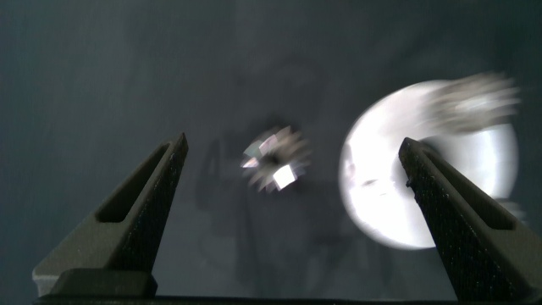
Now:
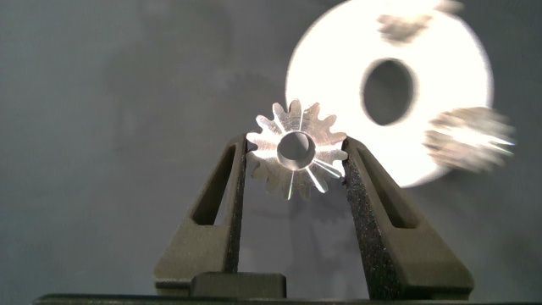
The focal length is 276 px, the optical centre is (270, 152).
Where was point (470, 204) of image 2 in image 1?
hidden
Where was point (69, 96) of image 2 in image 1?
[140, 101]
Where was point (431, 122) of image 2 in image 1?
hidden
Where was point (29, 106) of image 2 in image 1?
[97, 101]
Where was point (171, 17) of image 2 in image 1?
[255, 54]
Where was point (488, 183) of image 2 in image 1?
hidden
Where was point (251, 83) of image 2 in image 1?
[312, 132]
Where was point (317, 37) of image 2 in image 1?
[381, 108]
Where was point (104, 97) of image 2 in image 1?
[173, 110]
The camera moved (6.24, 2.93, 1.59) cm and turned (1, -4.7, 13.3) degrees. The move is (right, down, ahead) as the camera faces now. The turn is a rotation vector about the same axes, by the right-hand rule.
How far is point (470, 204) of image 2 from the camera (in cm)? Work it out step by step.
In image 1: hidden, so can't triangulate
Estimated depth ≈ 21.5 cm
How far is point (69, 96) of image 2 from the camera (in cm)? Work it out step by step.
In image 1: (140, 101)
Lens distortion: small
Corrected for the turn = (140, 101) rotated by (-1, 4.7, -13.3) degrees = (159, 135)
Disparity in x = 159 - 69 = 90 px
Pixels from centre = 159 - 270 = -111 px
Depth = (focal length * move right - pixels from centre * move ahead) / disparity = (276 * 6.24 - (-111) * 1.59) / 90 = (1722.24 - (-176.49)) / 90 = 1898.73 / 90 = 21.1 cm
